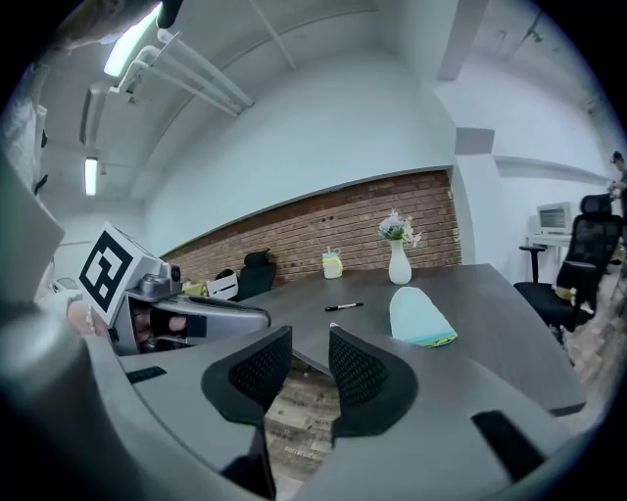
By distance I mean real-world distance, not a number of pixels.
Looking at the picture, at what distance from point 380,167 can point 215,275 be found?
226.1 cm

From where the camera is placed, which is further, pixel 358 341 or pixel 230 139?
pixel 230 139

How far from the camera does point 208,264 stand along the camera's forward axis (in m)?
1.869

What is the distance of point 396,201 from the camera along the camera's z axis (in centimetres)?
107.4

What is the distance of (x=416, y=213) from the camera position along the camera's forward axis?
103.1cm

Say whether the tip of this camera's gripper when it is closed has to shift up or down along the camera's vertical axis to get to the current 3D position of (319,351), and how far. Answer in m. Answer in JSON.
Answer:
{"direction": "down", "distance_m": 0.179}

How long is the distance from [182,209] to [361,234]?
8.150 feet

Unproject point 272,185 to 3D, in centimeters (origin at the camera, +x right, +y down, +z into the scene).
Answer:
(-34.3, -64.3, 126.2)

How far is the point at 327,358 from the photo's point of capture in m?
0.292

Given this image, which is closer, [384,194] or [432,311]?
[432,311]

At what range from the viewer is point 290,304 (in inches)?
25.54

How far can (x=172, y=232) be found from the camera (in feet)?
6.368

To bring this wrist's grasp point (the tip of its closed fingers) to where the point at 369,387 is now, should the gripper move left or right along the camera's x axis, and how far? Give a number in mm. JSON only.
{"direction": "right", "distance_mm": 38}

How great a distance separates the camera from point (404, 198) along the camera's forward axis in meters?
1.050

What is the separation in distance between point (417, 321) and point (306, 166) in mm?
1285

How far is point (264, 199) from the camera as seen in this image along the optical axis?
4.290 feet

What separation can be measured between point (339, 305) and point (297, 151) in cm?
129.1

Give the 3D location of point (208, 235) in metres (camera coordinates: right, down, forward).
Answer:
(-1.397, -0.277, 1.790)

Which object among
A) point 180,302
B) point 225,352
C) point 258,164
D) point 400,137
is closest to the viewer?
point 225,352

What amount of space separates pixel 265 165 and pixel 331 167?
650mm

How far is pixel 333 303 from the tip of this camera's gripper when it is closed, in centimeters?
49.7

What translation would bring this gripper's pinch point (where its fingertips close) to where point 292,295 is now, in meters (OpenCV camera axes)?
(-0.088, 0.158, 0.666)

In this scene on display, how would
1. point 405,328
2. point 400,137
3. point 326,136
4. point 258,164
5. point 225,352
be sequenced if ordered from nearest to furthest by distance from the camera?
point 225,352, point 405,328, point 400,137, point 326,136, point 258,164

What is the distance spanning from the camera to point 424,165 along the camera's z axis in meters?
0.857

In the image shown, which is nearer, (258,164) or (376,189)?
(376,189)

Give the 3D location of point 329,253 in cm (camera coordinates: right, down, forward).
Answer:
(12.8, -1.0, 97.5)
